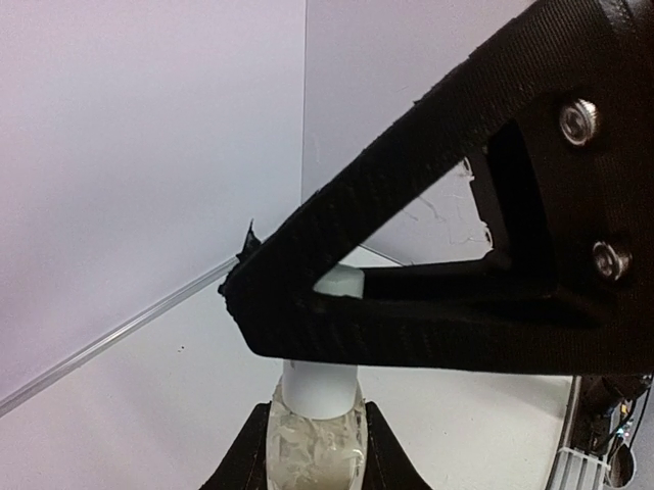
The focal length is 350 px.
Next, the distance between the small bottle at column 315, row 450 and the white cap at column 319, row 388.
0.014 meters
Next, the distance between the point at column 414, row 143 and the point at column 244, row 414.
0.498 meters
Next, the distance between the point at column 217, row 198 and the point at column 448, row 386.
0.554 meters
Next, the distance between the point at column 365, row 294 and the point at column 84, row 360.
0.632 meters
